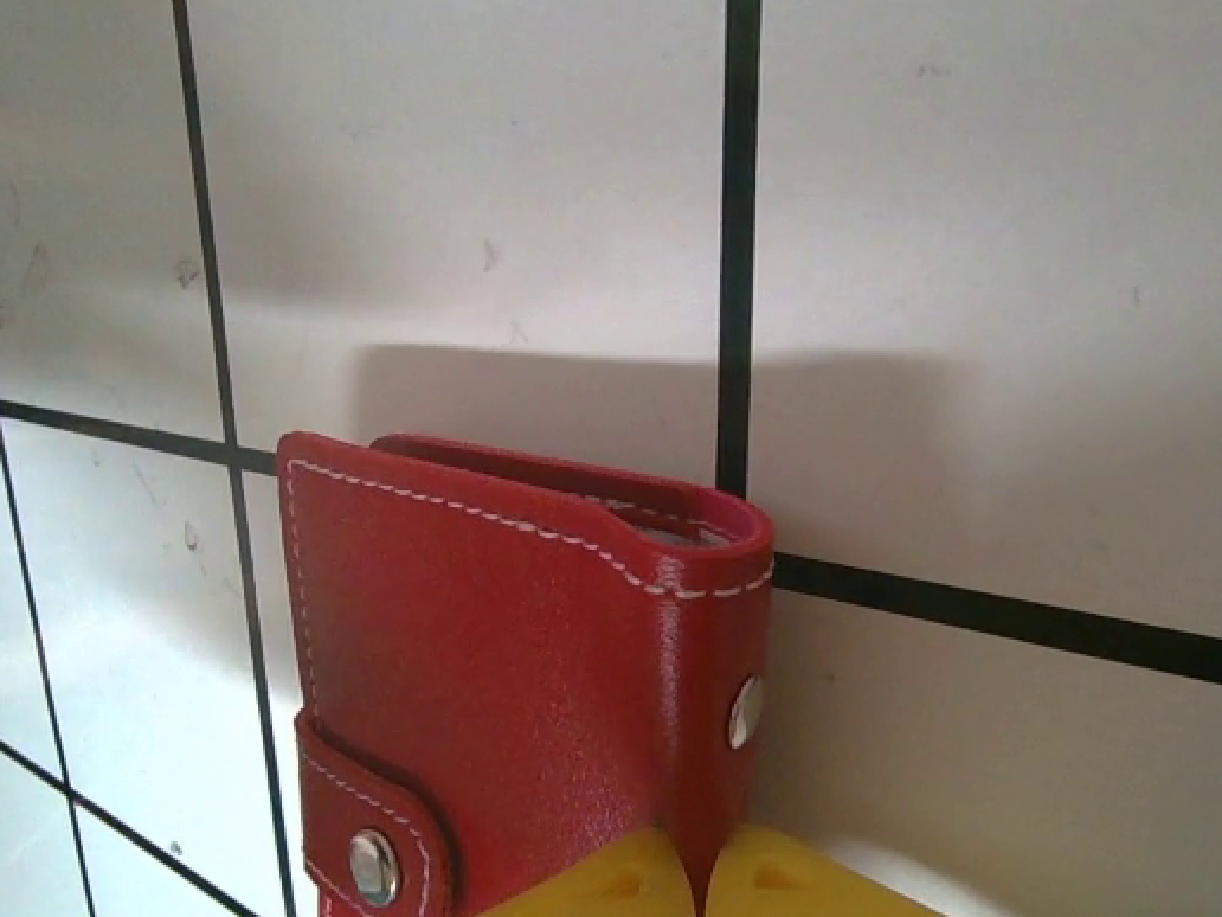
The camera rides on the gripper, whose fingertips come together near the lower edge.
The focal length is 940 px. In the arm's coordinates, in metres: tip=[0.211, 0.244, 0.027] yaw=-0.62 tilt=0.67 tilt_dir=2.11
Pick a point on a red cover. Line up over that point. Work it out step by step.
Red cover: pixel (529, 633)
Spot straight below the gripper: (789, 815)
Gap right in the picture ≈ -0.016 m
Gap up in the picture ≈ 0.026 m
Picture right, in the arm's axes = (cos(yaw), sin(yaw)) = (cos(-0.62), sin(-0.62)) = (0.814, -0.581)
Picture up, in the arm's axes = (-sin(yaw), cos(yaw)) = (0.581, 0.814)
Move = gap right × picture right + gap up × picture up = -0.016 × (0.814, -0.581) + 0.026 × (0.581, 0.814) = (0.002, 0.030) m
Goal = tip + move = (0.211, 0.244) + (0.002, 0.030) = (0.213, 0.274) m
Length of the move = √(0.002² + 0.030²) = 0.030 m
Lined up to begin with (within 0.02 m)? 0.030 ≥ 0.02, so no
